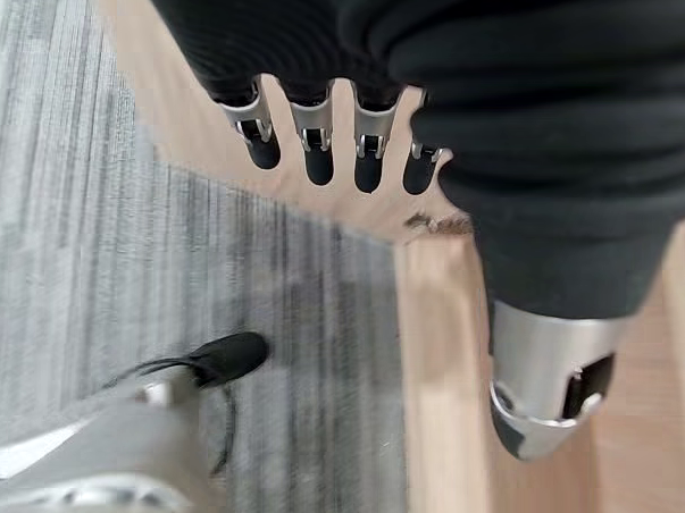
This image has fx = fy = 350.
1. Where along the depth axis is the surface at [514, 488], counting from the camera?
48.7 centimetres
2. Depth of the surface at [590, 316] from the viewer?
6.3 centimetres
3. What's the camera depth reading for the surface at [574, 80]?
4.6 centimetres
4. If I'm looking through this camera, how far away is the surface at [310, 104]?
13.3 centimetres
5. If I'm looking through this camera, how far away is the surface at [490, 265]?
6.9 centimetres
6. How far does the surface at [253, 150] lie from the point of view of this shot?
16.4 centimetres
